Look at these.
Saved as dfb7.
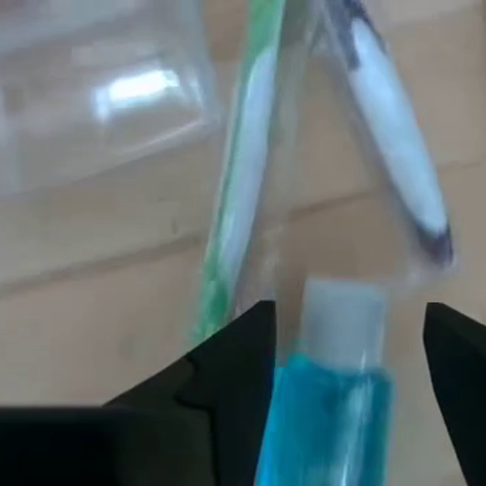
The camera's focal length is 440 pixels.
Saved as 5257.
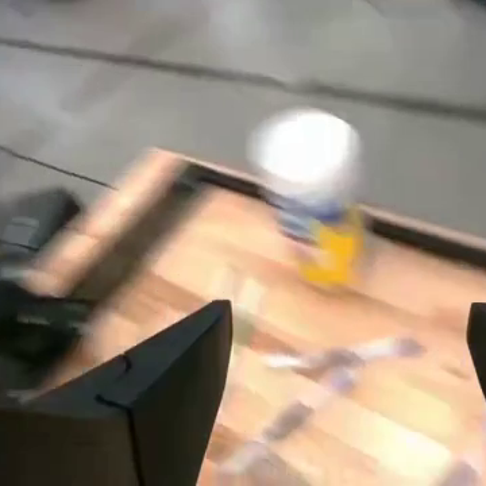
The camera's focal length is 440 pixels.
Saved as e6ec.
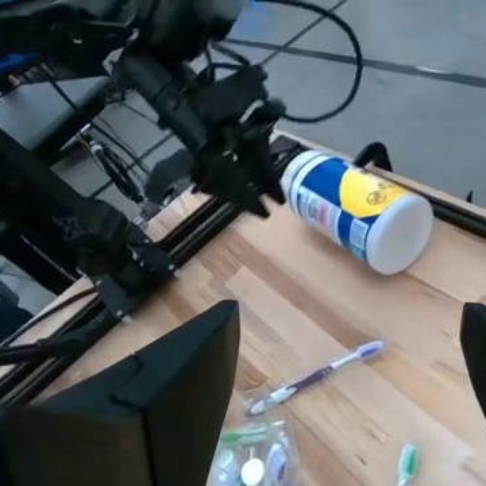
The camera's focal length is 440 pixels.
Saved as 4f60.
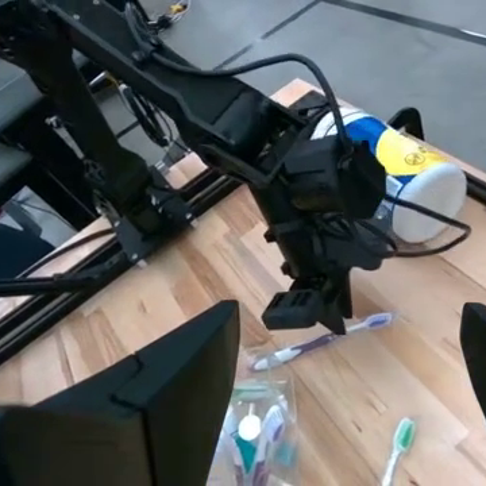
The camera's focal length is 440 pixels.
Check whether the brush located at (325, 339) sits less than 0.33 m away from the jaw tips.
No
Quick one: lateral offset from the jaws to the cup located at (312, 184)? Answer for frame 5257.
Roughly 0.009 m left for the cup located at (312, 184).
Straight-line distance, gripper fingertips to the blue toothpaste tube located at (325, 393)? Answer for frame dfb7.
approx 0.020 m
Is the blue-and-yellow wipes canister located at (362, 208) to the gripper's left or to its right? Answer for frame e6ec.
Hmm, right.
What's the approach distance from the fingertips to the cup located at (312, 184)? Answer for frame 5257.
Approx. 0.336 m.
